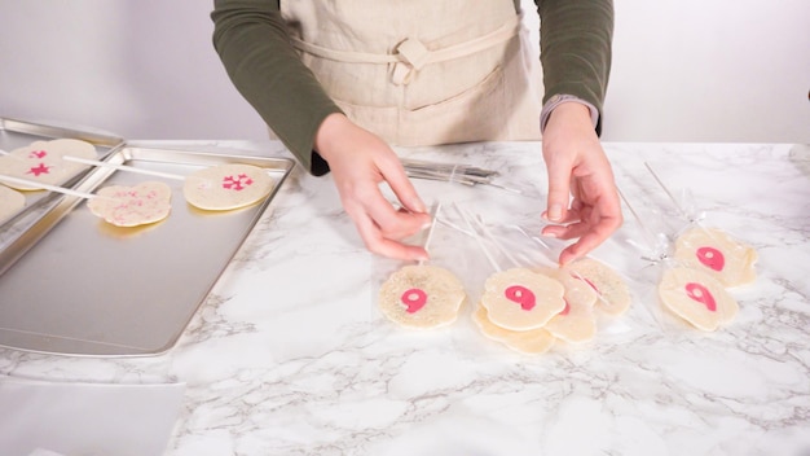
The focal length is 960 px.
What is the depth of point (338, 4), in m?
1.173
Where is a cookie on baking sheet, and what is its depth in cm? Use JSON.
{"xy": [227, 187], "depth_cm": 115.7}
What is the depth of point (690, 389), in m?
0.885
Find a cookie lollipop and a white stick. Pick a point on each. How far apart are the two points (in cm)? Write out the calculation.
Cookie lollipop: pixel (422, 293), depth ≈ 97.6 cm
White stick: pixel (123, 167), depth ≈ 120.7 cm
Offset across the image ≈ 39.8 cm
Depth offset = 120.7 − 97.6 = 23.1 cm
Straight-line distance = √(offset across the image² + depth offset²) = √(39.8² + 23.1²) = 46.0 cm
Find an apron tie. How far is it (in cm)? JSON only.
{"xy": [415, 51], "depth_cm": 118.4}
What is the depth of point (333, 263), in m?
1.036
